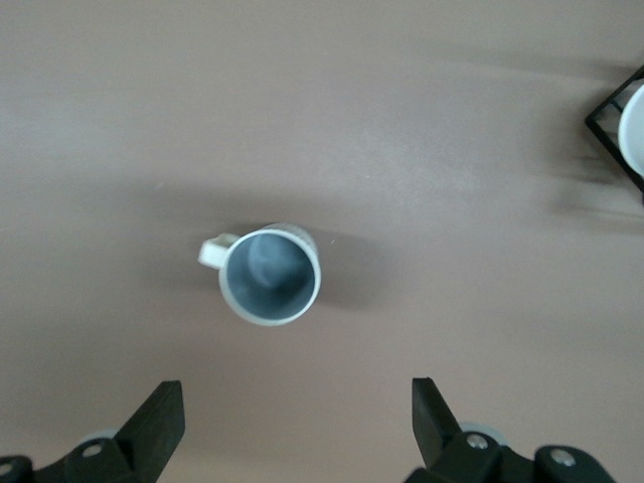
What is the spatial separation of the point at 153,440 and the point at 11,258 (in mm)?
418

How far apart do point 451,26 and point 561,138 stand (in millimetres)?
159

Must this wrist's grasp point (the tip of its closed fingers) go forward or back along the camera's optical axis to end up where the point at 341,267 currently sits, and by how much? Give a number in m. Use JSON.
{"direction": "forward", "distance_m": 0.255}

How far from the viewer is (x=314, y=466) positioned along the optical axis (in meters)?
0.455

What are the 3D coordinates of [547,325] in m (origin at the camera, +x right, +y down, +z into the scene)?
(0.246, 0.091, 0.425)

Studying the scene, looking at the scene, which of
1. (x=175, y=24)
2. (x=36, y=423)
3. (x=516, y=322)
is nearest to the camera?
(x=175, y=24)

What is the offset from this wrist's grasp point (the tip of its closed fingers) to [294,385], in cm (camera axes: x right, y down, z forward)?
(-2.3, 10.2, 27.6)

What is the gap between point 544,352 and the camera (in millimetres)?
430

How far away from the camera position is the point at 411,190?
0.405 meters

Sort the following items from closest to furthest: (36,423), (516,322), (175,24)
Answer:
(175,24), (516,322), (36,423)

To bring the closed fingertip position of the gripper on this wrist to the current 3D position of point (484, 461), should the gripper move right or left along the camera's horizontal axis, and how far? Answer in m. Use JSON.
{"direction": "right", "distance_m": 0.051}

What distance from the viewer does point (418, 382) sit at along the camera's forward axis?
143mm

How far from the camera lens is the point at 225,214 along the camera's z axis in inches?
16.24

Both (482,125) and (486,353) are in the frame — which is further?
(486,353)

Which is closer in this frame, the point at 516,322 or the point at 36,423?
the point at 516,322

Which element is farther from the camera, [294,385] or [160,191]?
[294,385]

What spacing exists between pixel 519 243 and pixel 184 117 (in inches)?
14.72

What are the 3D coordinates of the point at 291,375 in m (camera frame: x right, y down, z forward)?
(-0.037, 0.150, 0.438)

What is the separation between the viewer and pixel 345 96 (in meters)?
0.392

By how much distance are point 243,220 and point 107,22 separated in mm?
238

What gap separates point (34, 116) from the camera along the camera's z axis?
15.73 inches

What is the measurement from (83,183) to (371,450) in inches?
17.21

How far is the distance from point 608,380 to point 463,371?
0.538 ft

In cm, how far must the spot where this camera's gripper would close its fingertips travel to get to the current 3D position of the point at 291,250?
24.8

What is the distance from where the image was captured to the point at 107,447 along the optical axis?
0.344 ft

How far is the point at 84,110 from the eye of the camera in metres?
0.398

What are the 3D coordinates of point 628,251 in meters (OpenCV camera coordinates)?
(0.324, 0.008, 0.410)
